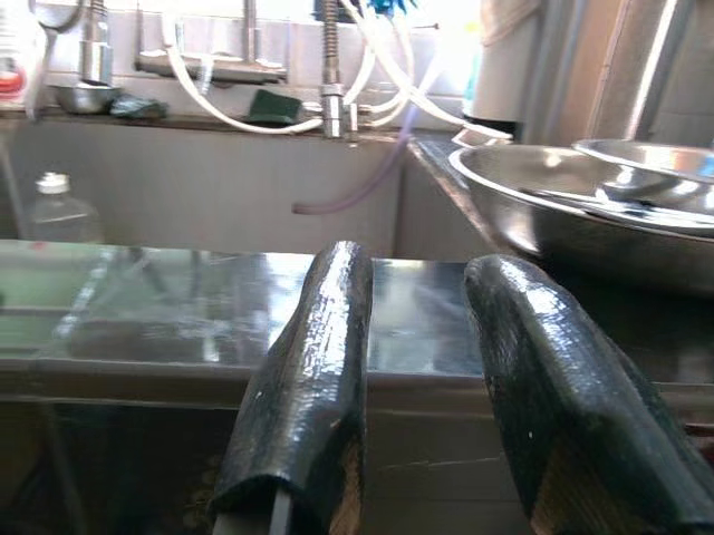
camera to the surface at 297,177 longer than camera to the surface at 547,246?
Answer:
Yes
camera to the surface at 638,231 longer than camera to the surface at 457,75?
Answer:
No
How far do you reckon the surface at 309,172 is from the surface at 297,177 in millimetres? A rough figure will do. Don't use digits.
Answer:
Eighteen millimetres
From where this photo was taken, how far away is the surface at 348,196 in millimetres? A rough figure will do. Don't use digits.
Answer:
Five hundred eighty-nine millimetres
Estimate the distance that separates the surface at 547,246 and the surface at 638,231. I need it in millimetres. A rough figure will do. Don't use digits.
Answer:
Thirty-seven millimetres
Tell me the distance between the camera and the surface at 309,172. I need it in millimetres. A rough figure will do. Don't use digits.
Answer:
Five hundred seventy-seven millimetres
